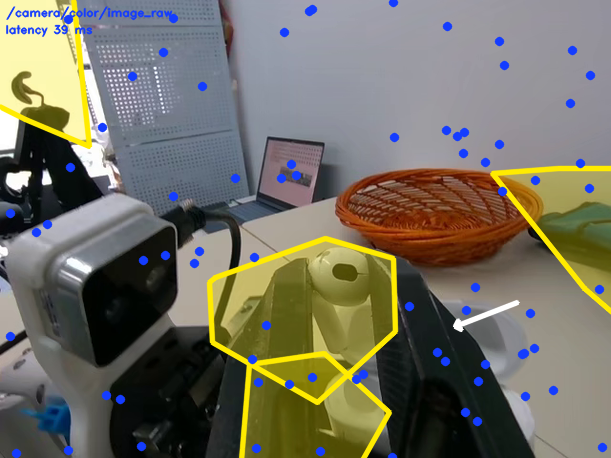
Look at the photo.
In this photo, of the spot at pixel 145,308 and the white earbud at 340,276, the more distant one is the spot at pixel 145,308.
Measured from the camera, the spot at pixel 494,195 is 24 in away.
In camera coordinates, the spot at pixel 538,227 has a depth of 21 in.
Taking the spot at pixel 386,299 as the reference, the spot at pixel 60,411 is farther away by 3 in.
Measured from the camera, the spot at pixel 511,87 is 25 in away.
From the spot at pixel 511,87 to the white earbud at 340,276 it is 27 in.
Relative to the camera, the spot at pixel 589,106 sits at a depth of 21 in.
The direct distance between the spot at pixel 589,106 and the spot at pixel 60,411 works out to 27 in.
